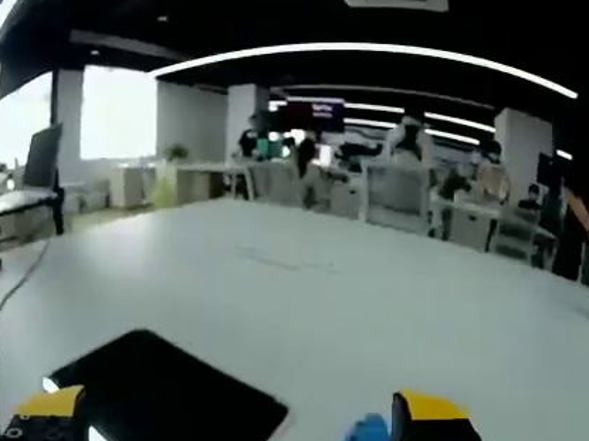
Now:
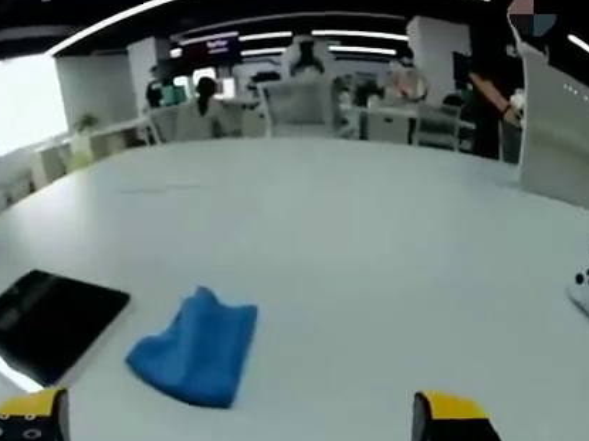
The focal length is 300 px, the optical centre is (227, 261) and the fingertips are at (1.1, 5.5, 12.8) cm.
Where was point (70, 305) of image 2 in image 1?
[206, 398]
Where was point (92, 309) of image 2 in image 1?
[243, 416]
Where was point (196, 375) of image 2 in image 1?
out of view
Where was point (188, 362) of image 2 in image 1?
out of view
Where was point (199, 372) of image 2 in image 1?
out of view
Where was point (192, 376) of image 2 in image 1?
out of view
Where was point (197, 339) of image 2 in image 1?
out of view
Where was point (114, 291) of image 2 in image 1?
[267, 397]
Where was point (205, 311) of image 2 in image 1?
out of view
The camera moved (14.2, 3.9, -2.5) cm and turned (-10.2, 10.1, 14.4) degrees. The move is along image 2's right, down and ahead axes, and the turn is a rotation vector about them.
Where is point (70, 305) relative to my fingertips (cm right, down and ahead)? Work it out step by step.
In image 1: (206, 398)
Lens distortion: too large to triangulate
Depth ≈ 31.1 cm
Right of the camera ≈ -18.3 cm
Down from the camera ≈ 5.2 cm
From the fingertips = (right, down, depth) - fingertips = (-18.3, 5.2, 31.1) - (1.1, 5.5, 12.8) = (-19.4, -0.3, 18.3) cm
Would the fingertips close on that exact spot? no
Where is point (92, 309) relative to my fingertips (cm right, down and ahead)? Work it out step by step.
In image 1: (243, 416)
Lens distortion: too large to triangulate
Depth ≈ 30.1 cm
Right of the camera ≈ -14.7 cm
Down from the camera ≈ 5.3 cm
From the fingertips = (right, down, depth) - fingertips = (-14.7, 5.3, 30.1) - (1.1, 5.5, 12.8) = (-15.8, -0.2, 17.3) cm
Would the fingertips close on that exact spot? no
